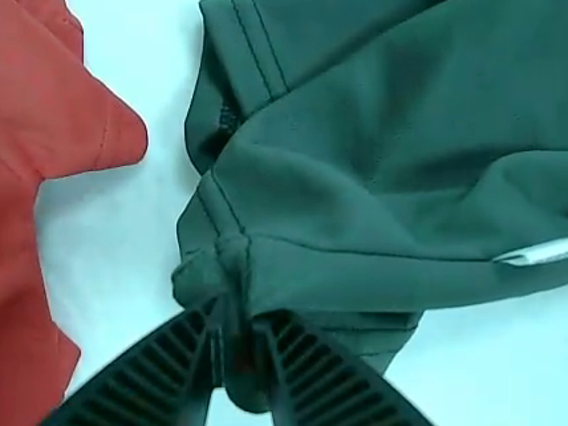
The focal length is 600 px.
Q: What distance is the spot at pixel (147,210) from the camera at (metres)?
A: 0.224
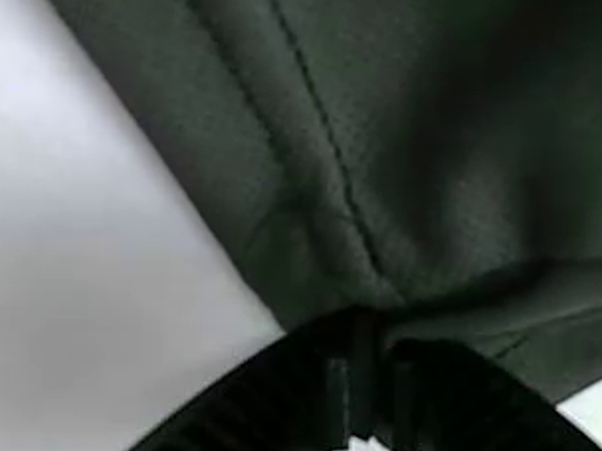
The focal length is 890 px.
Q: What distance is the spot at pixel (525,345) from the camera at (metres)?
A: 0.117
